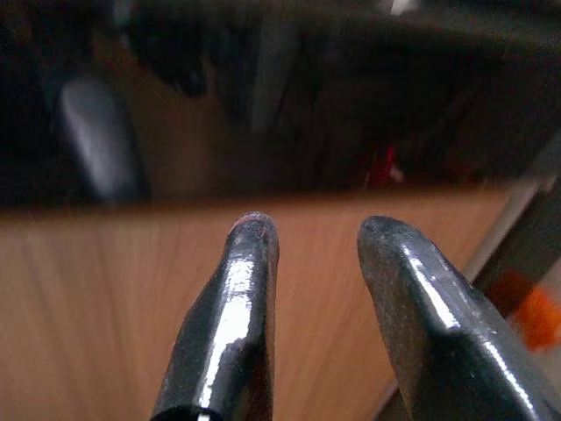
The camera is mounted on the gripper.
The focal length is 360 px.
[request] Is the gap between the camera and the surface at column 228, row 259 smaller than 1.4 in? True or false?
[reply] False.
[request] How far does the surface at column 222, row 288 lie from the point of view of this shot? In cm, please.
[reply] Approximately 6.5 cm.
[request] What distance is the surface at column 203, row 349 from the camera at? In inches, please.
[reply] About 2.2 in.
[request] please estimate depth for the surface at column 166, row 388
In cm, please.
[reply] That's 5.6 cm.
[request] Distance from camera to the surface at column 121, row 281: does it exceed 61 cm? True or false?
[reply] False.
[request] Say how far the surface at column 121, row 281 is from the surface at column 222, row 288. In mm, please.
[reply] It's about 218 mm.
